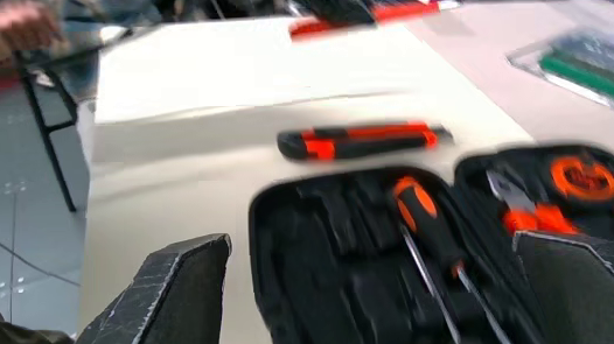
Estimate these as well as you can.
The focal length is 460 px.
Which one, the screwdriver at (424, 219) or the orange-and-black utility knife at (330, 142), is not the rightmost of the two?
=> the orange-and-black utility knife
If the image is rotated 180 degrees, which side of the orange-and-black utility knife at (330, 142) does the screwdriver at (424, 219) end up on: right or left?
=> left
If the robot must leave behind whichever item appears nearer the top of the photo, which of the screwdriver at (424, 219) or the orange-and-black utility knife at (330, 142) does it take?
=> the screwdriver
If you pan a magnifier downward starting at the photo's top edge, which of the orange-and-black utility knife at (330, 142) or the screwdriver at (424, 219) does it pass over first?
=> the orange-and-black utility knife
